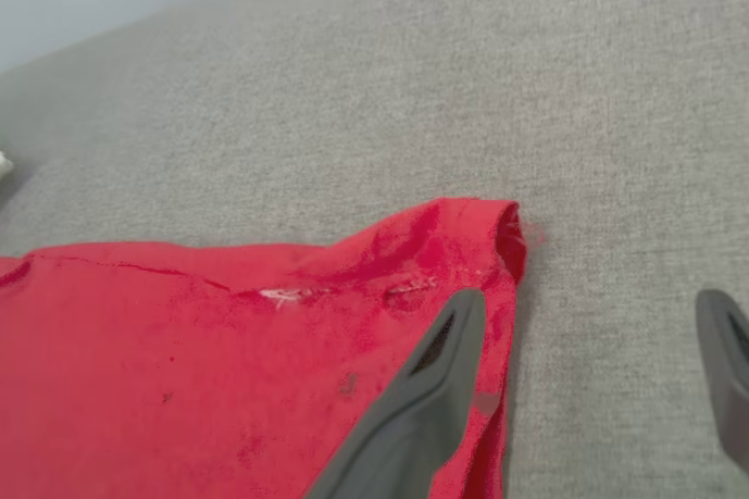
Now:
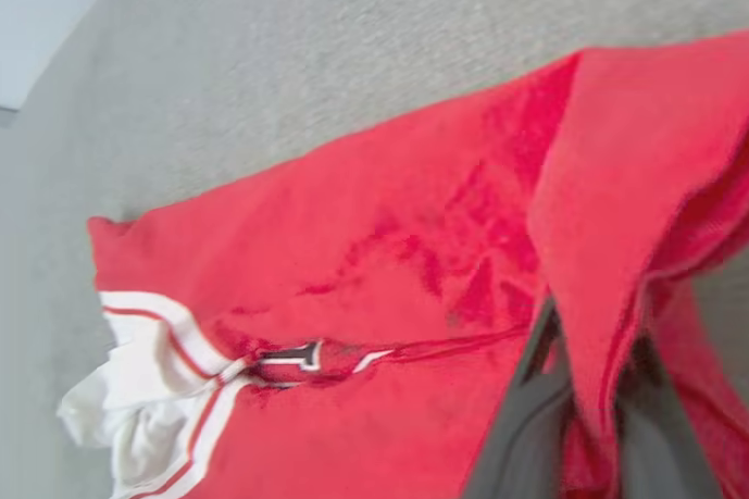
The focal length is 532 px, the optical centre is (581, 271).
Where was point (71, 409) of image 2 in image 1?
out of view
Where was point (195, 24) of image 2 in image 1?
[72, 197]
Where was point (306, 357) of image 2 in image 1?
out of view
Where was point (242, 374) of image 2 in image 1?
out of view
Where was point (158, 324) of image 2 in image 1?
out of view
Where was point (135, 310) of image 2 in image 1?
out of view
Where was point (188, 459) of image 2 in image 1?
out of view
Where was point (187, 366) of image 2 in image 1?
out of view
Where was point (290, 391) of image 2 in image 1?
out of view
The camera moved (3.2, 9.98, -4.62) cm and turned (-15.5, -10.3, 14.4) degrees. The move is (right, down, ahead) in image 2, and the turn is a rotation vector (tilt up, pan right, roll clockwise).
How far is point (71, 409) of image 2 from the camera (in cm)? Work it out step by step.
Match in image 1: out of view, so can't triangulate
Estimated depth ~ 31.3 cm
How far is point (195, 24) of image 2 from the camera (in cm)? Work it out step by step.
Match in image 1: (72, 197)
Lens distortion: too large to triangulate
Estimated depth ~ 30.7 cm
